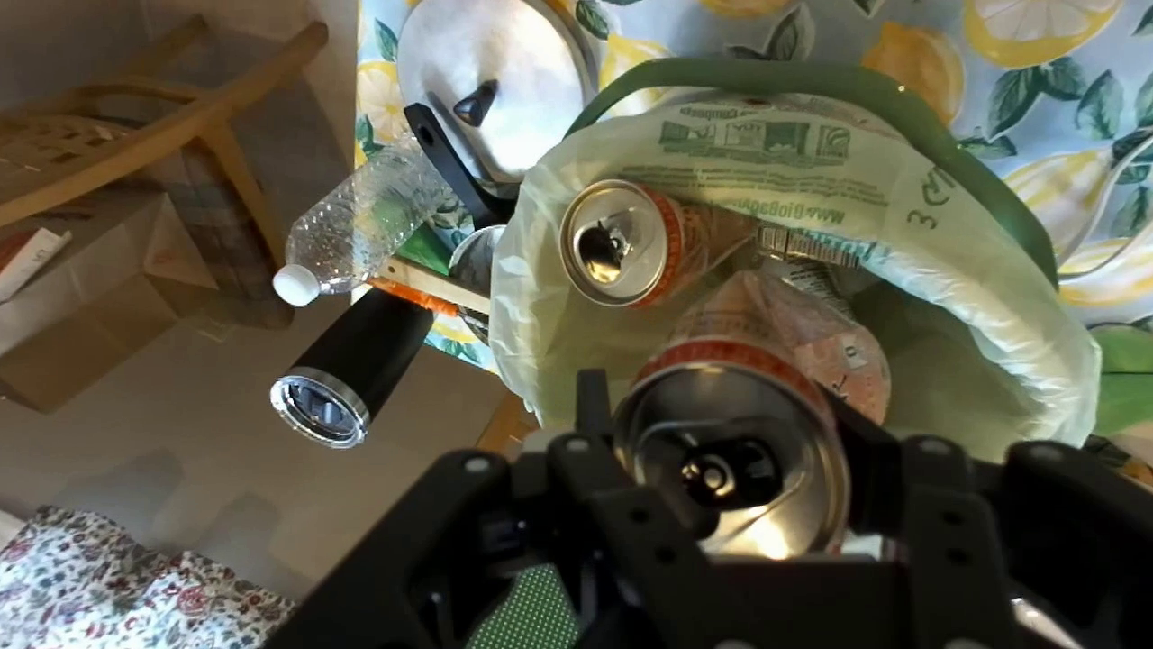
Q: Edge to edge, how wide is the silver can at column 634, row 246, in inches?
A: 2.6 inches
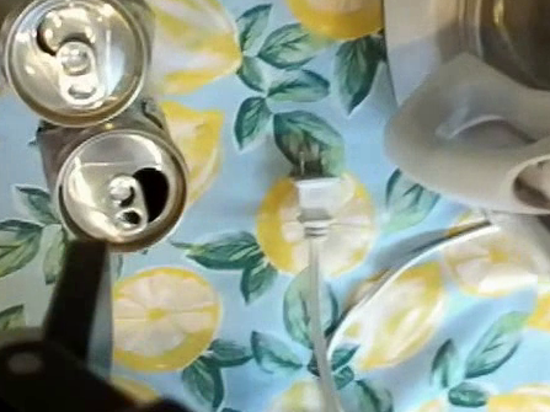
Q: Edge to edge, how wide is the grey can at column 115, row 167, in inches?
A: 2.1 inches
